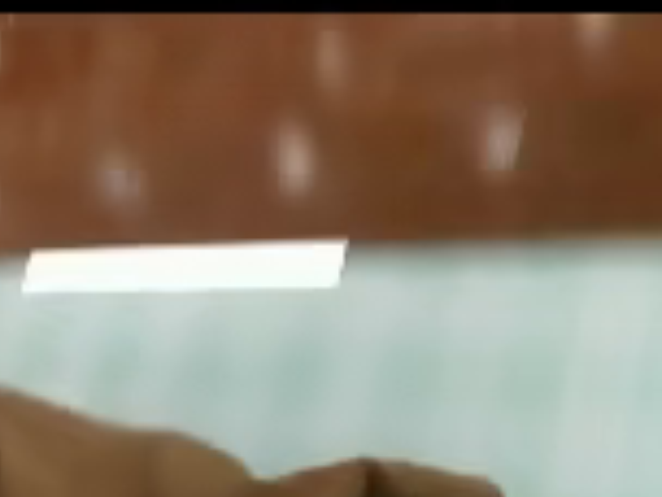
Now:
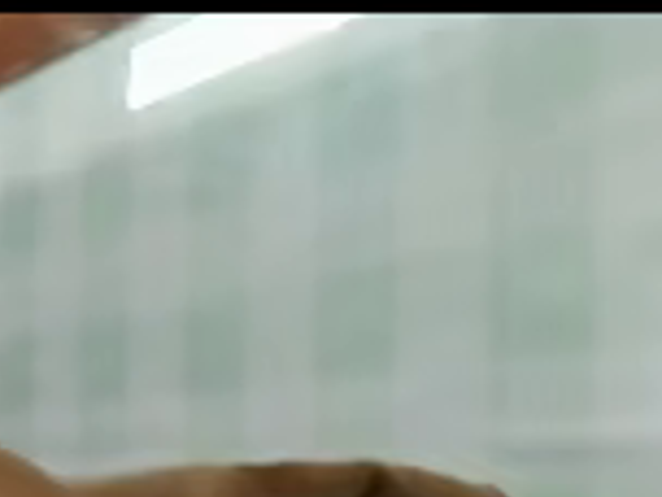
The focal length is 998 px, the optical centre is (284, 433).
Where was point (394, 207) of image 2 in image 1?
[428, 386]
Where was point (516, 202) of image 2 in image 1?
[507, 405]
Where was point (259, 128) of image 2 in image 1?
[343, 313]
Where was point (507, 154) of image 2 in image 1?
[508, 378]
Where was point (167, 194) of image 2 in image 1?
[259, 332]
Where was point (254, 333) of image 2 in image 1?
[307, 436]
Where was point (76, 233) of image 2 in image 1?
[172, 336]
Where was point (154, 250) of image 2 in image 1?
[238, 365]
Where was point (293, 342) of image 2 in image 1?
[336, 448]
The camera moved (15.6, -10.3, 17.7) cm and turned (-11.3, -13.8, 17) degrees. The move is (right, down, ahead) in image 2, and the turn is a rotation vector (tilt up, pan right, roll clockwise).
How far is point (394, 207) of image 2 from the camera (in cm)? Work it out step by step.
Same point in image 1: (428, 386)
Lens distortion: small
Without the rotation = (428, 386) rotated by (11.3, 13.8, -17) degrees = (640, 93)
Shift in x = 640 - 394 = 246 px
Pixels from centre = 640 - 284 = 356 px
Depth = (focal length × move right - pixels from centre × move ahead) / shift = (998 × 15.6 - 356 × 17.7) / 246 = (15568.8 - 6301.2) / 246 = 9267.6 / 246 = 37.7 cm
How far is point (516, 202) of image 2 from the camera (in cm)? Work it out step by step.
Same point in image 1: (507, 405)
Lens distortion: small
Without the rotation = (507, 405) rotated by (11.3, 13.8, -17) degrees = (737, 83)
Shift in x = 737 - 516 = 221 px
Pixels from centre = 737 - 284 = 453 px
Depth = (focal length × move right - pixels from centre × move ahead) / shift = (998 × 15.6 - 453 × 17.7) / 221 = (15568.8 - 8018.1) / 221 = 7550.7 / 221 = 34.2 cm
